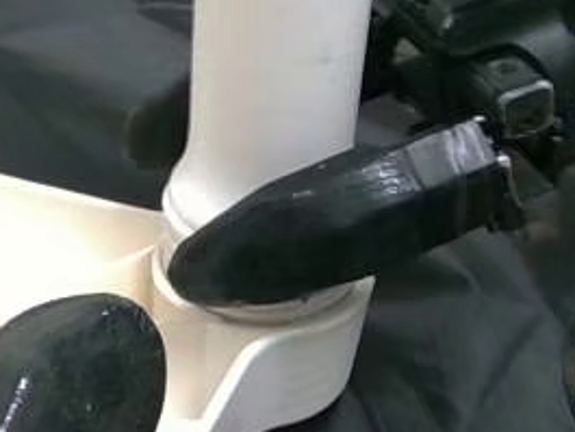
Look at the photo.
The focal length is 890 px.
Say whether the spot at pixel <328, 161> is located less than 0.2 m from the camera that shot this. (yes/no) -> Yes.
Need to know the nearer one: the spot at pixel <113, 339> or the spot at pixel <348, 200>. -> spot at pixel <113, 339>
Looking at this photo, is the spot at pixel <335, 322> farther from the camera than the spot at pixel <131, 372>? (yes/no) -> Yes.
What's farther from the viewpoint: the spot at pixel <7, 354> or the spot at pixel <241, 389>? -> spot at pixel <241, 389>
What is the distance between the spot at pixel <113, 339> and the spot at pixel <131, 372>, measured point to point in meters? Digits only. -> 0.004
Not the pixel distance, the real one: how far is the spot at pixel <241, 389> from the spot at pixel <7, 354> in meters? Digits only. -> 0.110
